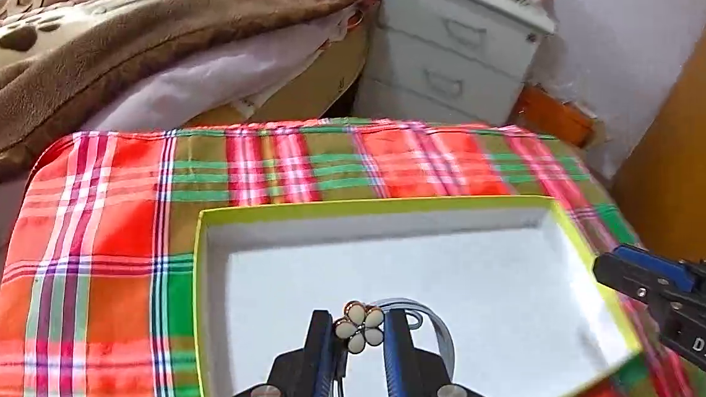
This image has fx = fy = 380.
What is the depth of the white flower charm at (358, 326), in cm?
12.7
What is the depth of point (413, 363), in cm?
8.8
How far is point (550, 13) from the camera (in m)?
1.00
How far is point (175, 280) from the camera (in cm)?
20.7
